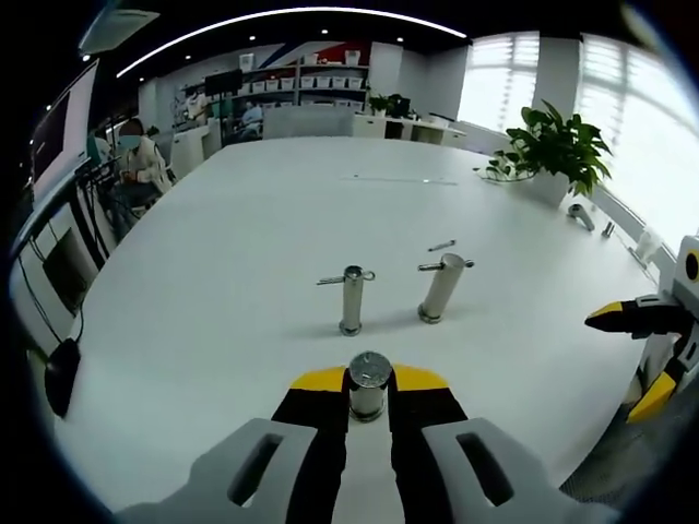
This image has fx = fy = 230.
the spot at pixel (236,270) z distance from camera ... 23 centimetres
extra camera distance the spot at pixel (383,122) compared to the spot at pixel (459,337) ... 223 centimetres
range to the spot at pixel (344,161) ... 58 centimetres
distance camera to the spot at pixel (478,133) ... 279 centimetres
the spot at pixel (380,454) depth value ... 11 centimetres
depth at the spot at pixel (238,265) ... 23 centimetres
